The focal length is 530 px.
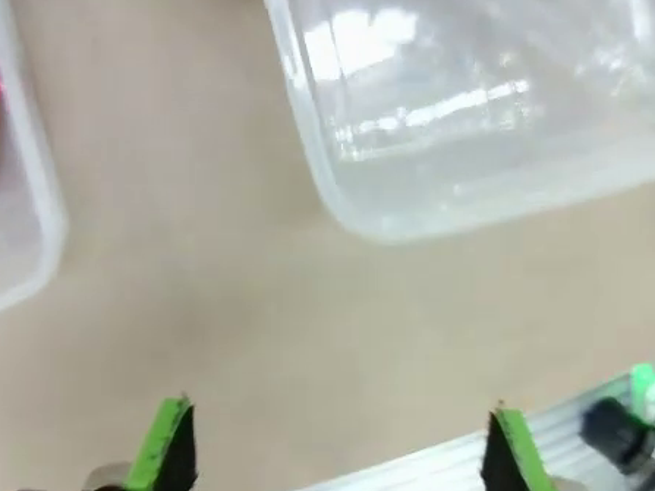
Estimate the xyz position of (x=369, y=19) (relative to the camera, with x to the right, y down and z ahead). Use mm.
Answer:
(34, -179, 396)

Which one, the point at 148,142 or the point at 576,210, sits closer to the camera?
the point at 148,142

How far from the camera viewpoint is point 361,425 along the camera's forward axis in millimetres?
464

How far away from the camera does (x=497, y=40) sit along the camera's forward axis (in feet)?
1.369

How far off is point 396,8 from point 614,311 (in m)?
0.367

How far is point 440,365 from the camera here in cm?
46.8

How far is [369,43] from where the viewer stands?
1.313ft

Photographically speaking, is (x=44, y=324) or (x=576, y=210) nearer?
(x=44, y=324)

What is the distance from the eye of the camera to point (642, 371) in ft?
2.269

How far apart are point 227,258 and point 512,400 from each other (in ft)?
1.012

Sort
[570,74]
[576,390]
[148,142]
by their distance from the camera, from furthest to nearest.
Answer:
[576,390], [570,74], [148,142]

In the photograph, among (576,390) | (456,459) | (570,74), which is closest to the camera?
(570,74)

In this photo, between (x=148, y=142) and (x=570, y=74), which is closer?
(x=148, y=142)

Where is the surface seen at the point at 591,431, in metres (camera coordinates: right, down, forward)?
(0.384, 0.262, 0.671)

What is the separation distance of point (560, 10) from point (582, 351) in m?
0.334

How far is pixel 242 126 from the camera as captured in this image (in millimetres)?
401

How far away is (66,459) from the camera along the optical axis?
41.7 cm

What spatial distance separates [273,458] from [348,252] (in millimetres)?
199

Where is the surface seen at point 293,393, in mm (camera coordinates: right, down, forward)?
(-29, 127, 446)

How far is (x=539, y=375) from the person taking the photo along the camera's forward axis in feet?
1.614

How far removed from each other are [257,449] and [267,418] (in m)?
0.033

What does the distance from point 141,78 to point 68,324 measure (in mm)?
207

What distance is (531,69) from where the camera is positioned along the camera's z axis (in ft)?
1.400
